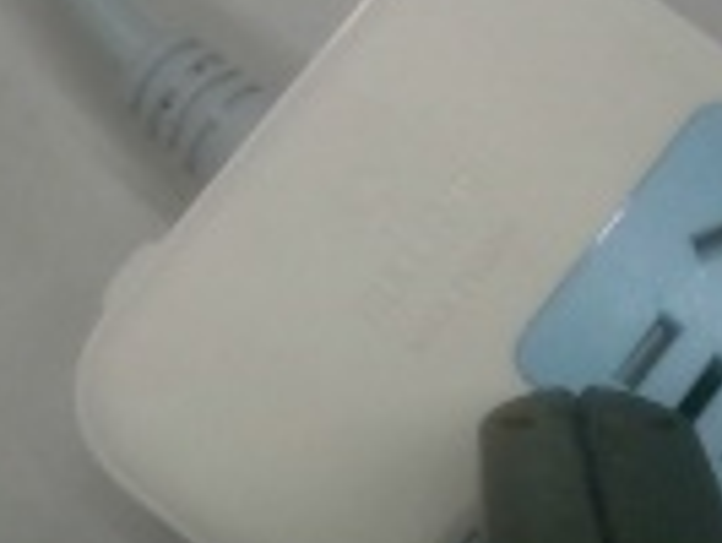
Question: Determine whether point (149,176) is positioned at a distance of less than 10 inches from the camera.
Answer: Yes.

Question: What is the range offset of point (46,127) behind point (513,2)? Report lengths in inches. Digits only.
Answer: 1.1

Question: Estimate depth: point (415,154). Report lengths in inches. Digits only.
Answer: 4.7

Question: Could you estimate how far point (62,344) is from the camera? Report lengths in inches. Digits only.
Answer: 5.7

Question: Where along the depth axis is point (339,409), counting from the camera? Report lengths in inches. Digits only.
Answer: 4.4

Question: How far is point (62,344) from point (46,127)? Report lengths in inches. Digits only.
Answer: 1.1

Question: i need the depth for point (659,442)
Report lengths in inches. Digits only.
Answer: 3.4

